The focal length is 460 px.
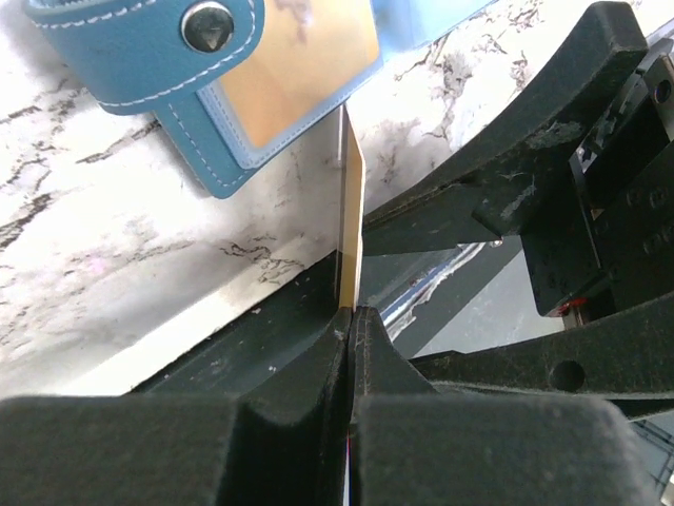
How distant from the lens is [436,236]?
185mm

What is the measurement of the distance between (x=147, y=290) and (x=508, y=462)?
131 millimetres

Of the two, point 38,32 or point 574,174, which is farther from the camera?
point 574,174

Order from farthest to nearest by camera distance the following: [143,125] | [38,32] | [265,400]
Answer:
[143,125] > [38,32] > [265,400]

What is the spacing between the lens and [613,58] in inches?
4.44

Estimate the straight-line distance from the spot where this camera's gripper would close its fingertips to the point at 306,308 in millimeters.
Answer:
56

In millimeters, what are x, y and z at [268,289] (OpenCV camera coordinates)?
(-26, 14, 178)

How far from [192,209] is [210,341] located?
0.178 ft

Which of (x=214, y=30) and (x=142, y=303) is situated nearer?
(x=214, y=30)

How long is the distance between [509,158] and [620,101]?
0.038m

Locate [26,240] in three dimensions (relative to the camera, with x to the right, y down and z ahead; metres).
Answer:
(-0.072, -0.003, 0.113)

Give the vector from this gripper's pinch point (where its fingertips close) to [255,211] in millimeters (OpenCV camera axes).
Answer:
(-33, -34, 7)

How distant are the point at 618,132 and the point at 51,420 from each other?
160 millimetres

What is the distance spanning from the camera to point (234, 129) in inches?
4.91

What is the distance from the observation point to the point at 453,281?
0.963 feet

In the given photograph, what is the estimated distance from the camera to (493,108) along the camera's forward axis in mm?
235

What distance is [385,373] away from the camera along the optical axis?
0.286ft

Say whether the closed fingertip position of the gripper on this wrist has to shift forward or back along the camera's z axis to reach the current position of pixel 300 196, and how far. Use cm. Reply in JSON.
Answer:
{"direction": "forward", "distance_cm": 1.9}

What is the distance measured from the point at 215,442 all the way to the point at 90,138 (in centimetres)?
10.2

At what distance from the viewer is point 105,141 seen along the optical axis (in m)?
0.115

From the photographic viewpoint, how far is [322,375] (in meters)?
0.088

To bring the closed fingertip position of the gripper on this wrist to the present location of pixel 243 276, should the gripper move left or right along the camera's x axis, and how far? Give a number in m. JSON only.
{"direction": "left", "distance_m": 0.039}

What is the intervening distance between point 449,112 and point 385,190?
0.160 feet

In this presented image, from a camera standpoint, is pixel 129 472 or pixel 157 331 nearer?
pixel 129 472

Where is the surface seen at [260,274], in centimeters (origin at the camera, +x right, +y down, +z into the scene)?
(-2.8, 0.8, 17.2)

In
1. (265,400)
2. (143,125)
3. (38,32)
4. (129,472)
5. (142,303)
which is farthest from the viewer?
(142,303)

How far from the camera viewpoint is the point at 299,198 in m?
0.168
